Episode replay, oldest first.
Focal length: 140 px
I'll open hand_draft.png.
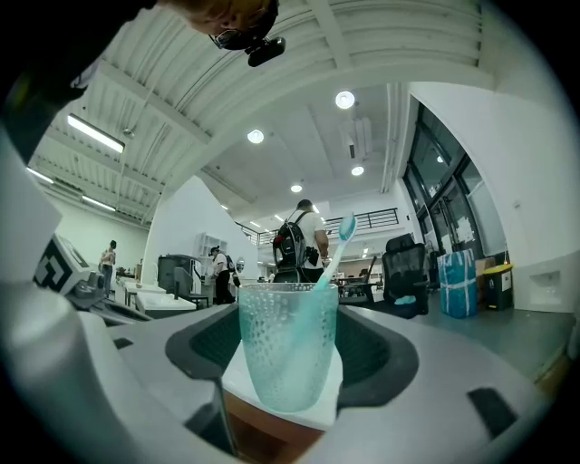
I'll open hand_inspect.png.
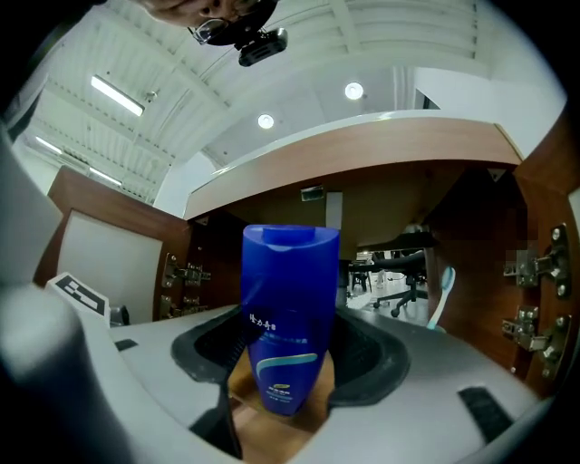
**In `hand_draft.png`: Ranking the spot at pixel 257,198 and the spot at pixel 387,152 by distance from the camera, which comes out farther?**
The spot at pixel 257,198

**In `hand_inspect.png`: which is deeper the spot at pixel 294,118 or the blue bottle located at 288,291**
The spot at pixel 294,118

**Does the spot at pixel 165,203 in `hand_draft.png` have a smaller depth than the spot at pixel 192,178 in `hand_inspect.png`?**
Yes

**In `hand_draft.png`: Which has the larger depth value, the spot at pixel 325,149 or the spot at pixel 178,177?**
The spot at pixel 325,149

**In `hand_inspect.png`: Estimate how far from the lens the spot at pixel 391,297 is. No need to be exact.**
Roughly 1.0m

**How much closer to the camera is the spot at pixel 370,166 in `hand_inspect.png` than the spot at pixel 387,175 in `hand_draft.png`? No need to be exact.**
4.5m

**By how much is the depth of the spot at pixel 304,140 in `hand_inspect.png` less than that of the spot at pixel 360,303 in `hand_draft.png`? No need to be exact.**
1.2m

